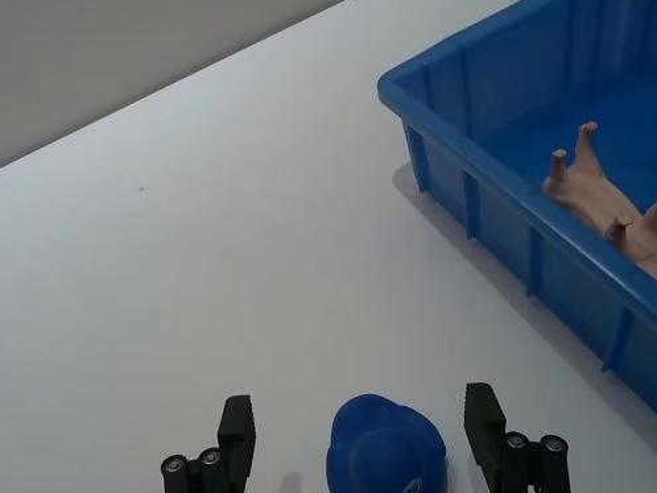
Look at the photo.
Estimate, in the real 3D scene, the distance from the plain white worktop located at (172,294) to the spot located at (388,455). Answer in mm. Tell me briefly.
roughly 182 mm

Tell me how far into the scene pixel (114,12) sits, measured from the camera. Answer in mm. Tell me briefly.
Estimated at 443 mm.

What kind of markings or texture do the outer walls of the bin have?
The outer walls have raised vertical ribs.

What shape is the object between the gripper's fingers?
It has a rounded, lobed shape with bulging sides.

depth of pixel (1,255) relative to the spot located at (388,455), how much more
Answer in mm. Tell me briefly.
Around 207 mm deeper.

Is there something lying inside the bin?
Yes, there is.

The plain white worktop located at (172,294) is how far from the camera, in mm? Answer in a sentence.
The camera is 310 mm from the plain white worktop located at (172,294).

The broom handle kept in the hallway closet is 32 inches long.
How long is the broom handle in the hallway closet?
The broom handle is 32 inches long.

